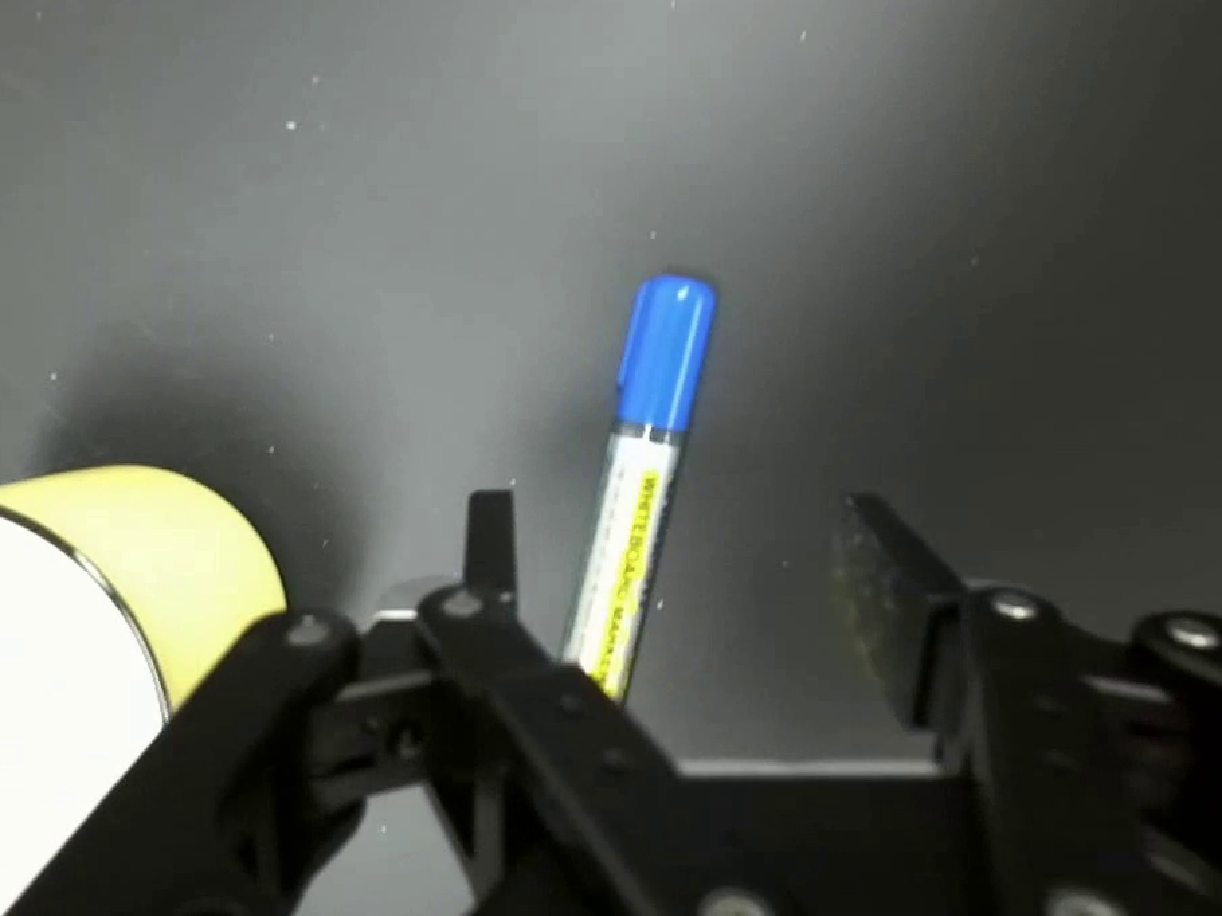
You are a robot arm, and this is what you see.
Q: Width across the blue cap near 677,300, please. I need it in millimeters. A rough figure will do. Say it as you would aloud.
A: nineteen millimetres
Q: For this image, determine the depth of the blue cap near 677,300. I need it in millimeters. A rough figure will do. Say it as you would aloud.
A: two hundred thirty-eight millimetres
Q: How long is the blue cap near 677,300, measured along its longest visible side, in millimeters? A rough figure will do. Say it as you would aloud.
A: thirty-seven millimetres
